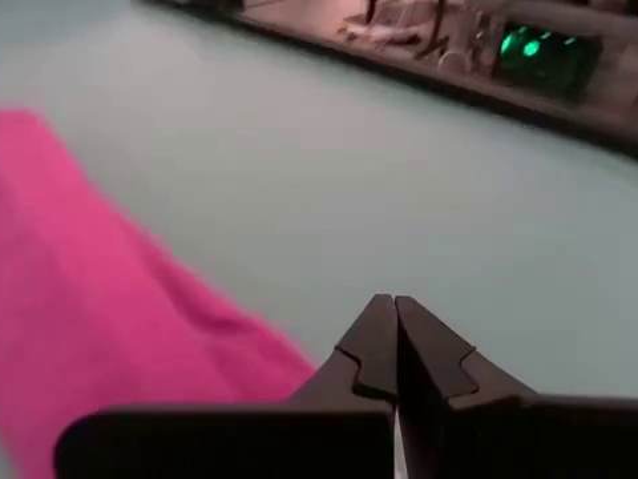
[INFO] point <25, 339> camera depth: 16.4 cm.
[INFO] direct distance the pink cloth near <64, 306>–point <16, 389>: 3.1 cm.
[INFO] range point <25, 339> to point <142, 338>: 4.3 cm.
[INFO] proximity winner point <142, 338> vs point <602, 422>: Point <602, 422>.
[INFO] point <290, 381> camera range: 14.8 cm.
